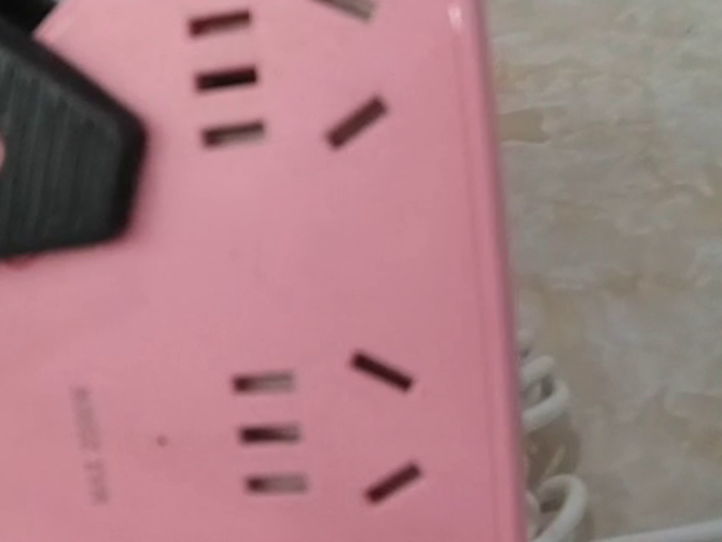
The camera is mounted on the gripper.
The depth of pixel (514, 197) is 0.418 metres.
From pixel (491, 360) to pixel (514, 197) it is 0.327 metres.
The range from the camera to pixel (523, 516) is 0.103 metres.
Depth comparison of pixel (0, 455) and pixel (622, 535): the farther is pixel (622, 535).
Relative to the camera, pixel (277, 342) sits at a depth of 0.102 metres.
The distance from the camera to pixel (491, 360) is 0.100 metres.
